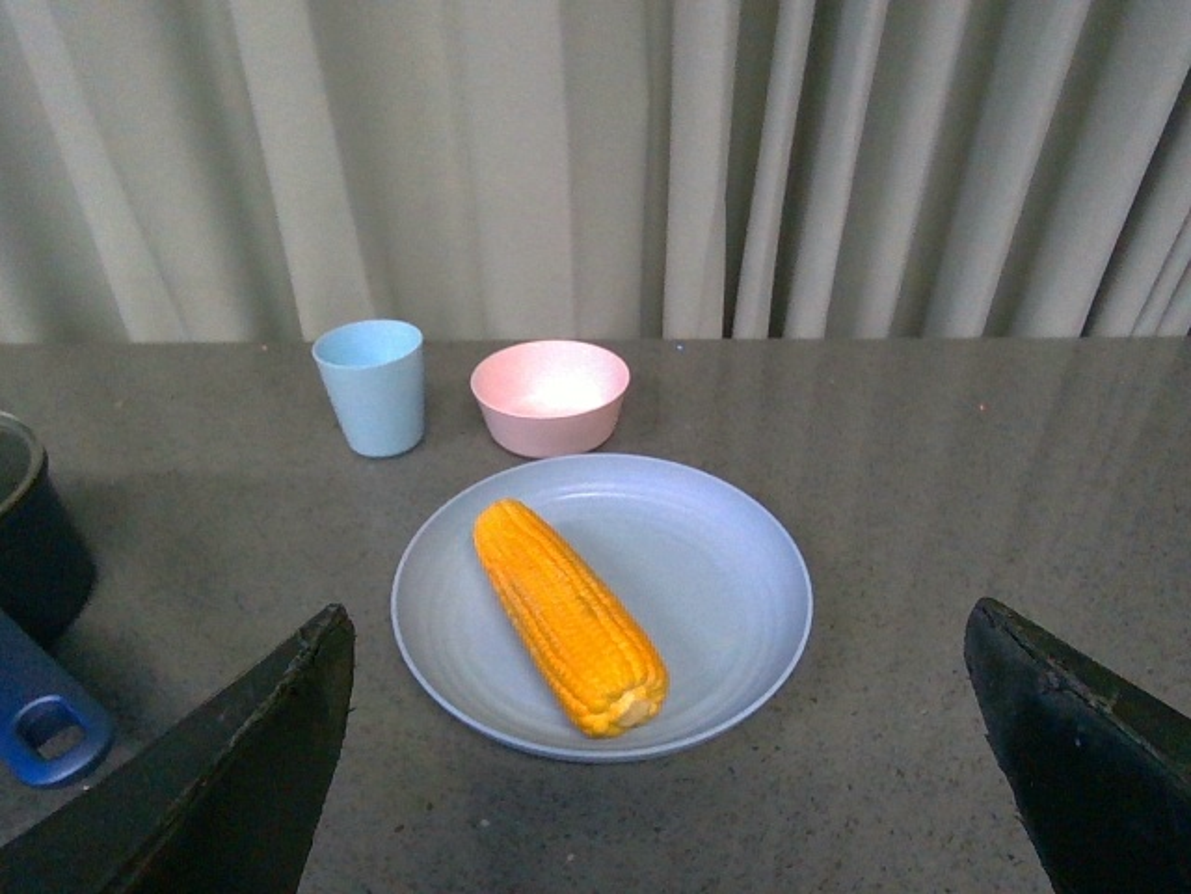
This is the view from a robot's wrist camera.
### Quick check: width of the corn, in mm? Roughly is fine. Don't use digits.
Forty-nine millimetres

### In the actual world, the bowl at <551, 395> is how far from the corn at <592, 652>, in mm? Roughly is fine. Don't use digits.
Three hundred eleven millimetres

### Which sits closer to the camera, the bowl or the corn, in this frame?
The corn

